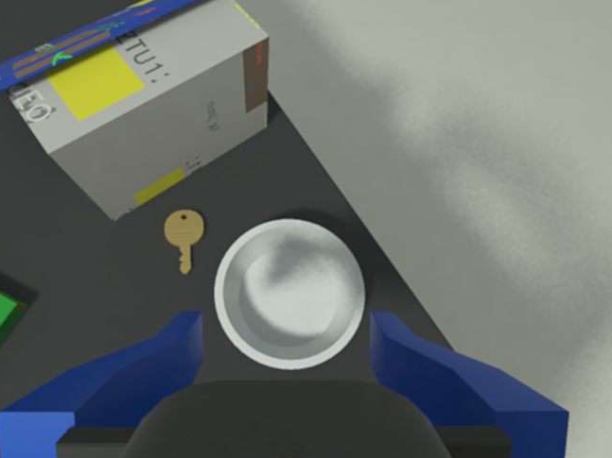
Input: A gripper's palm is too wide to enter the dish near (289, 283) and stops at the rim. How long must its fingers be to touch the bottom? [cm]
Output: 2.1
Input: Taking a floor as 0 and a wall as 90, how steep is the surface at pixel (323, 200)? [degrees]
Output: 0
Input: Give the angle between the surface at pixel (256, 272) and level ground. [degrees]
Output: 0
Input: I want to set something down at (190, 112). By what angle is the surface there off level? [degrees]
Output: 90
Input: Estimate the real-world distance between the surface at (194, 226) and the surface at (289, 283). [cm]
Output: 7.2
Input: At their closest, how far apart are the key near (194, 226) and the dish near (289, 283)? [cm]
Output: 2.6
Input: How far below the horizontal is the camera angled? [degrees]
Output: 68
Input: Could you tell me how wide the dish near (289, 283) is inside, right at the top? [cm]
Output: 7.6
